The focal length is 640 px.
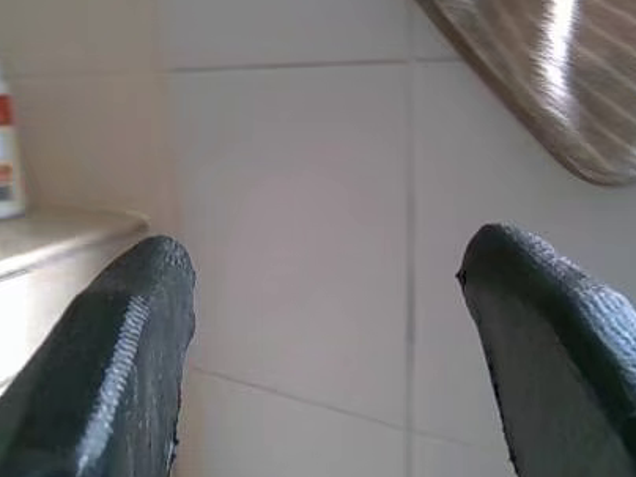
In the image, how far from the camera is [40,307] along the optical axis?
16.57 inches

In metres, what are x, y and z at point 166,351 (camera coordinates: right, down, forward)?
(-0.019, 0.014, 0.079)

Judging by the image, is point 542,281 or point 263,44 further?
point 263,44

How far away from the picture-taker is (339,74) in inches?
15.29

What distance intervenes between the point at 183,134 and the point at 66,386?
0.422 m

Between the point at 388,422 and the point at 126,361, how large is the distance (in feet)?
1.252

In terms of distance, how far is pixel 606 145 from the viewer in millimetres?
303

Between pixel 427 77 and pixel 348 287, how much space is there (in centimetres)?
14.2

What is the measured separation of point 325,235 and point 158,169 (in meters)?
0.153

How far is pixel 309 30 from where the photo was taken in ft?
1.288

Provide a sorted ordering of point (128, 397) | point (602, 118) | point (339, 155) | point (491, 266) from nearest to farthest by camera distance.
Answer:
point (128, 397) < point (491, 266) < point (602, 118) < point (339, 155)

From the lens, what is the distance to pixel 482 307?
9.8cm

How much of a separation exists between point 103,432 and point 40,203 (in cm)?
55.7

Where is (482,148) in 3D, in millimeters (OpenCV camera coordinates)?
(89, -49, 351)

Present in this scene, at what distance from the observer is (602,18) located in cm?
30.8

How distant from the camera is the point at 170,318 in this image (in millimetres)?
83

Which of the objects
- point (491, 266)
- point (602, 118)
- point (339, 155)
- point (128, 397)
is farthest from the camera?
point (339, 155)

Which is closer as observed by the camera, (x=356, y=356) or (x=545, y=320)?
(x=545, y=320)

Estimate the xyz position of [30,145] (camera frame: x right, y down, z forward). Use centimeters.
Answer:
(-25.9, -8.4, 55.6)

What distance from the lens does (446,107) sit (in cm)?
35.7

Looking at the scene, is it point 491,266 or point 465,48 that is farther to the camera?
point 465,48

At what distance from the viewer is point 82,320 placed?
69 mm

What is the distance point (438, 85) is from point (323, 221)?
0.378 ft
